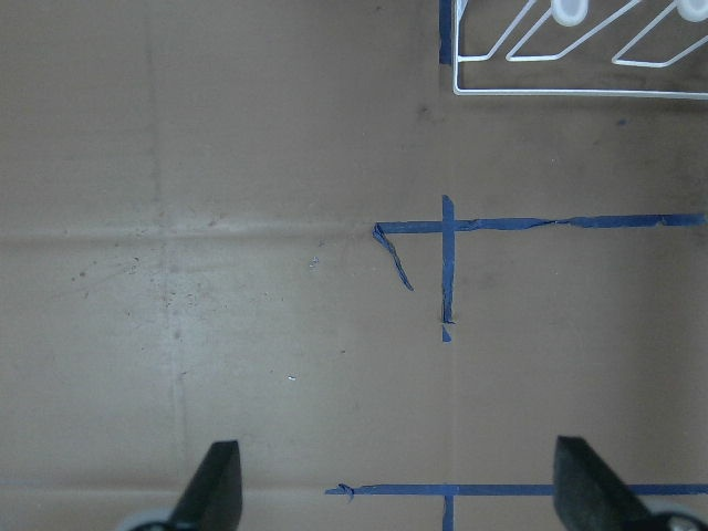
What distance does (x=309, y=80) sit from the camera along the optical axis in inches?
17.13

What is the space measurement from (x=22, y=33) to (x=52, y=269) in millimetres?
208

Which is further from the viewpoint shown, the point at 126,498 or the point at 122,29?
the point at 126,498

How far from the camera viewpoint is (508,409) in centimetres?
45.7

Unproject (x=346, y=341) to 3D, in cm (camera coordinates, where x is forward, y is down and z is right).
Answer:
(45.8, 7.0, -1.2)

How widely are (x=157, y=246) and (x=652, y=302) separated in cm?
43.6

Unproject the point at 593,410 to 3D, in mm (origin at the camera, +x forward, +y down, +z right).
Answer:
(454, 132, 207)

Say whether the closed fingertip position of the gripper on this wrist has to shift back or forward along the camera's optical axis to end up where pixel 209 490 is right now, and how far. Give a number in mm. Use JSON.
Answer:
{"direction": "back", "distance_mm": 42}

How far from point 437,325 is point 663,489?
25.3 cm

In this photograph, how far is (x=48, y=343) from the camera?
473mm

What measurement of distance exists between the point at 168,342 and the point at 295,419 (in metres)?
0.136

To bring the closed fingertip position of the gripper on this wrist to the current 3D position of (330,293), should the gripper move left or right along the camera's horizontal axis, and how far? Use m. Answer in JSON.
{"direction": "left", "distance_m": 0.037}

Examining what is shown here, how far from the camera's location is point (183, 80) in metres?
0.440

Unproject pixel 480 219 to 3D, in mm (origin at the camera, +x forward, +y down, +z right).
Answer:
(440, -37, 104)

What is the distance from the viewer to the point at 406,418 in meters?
0.463

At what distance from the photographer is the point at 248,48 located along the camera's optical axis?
0.435m

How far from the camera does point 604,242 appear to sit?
17.21 inches

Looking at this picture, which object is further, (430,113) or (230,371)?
(230,371)

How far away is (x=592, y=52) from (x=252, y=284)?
1.141ft

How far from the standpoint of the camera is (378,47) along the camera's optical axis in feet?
1.407

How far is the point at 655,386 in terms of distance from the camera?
449 mm

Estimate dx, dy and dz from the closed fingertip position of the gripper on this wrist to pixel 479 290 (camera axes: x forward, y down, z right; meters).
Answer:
(0.288, -0.036, 0.094)

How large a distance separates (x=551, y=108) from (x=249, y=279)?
29.7cm

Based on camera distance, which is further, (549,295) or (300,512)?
(300,512)

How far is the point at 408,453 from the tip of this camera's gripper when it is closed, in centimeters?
32.9
